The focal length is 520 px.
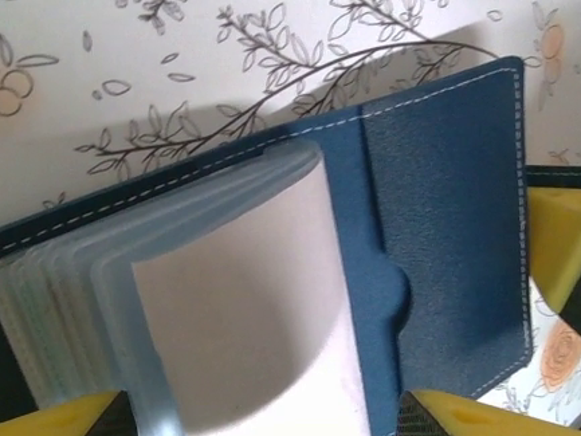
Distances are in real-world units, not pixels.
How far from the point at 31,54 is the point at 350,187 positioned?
7.2cm

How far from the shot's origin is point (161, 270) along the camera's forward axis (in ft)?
0.290

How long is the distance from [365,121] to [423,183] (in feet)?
0.081

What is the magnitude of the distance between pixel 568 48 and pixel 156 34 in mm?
158

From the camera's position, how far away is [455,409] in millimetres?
82

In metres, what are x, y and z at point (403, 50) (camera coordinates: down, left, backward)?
(-0.045, -0.030, -0.144)

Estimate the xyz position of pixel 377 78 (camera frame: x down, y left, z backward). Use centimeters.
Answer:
(-3.7, -2.3, -14.1)

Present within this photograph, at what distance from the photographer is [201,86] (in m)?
0.110

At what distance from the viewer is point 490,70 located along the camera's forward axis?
0.140m

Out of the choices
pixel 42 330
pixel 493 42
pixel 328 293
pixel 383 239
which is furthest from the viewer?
pixel 493 42

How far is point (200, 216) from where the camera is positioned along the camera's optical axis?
94 mm

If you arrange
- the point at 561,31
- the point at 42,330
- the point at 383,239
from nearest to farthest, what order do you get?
the point at 42,330, the point at 383,239, the point at 561,31

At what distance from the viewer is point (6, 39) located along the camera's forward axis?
0.284 feet

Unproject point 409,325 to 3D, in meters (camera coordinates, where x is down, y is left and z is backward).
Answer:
(0.030, -0.033, -0.147)

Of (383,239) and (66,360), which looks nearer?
(66,360)

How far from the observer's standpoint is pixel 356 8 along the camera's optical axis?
13.1 cm

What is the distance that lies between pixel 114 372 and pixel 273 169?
4.9 cm

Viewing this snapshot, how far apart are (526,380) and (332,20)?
0.181 meters

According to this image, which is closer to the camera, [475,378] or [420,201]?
[420,201]

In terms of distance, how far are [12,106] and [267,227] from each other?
50 millimetres

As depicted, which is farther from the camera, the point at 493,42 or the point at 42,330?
the point at 493,42

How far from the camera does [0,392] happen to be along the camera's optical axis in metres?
0.092

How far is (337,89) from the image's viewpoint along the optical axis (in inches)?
5.24
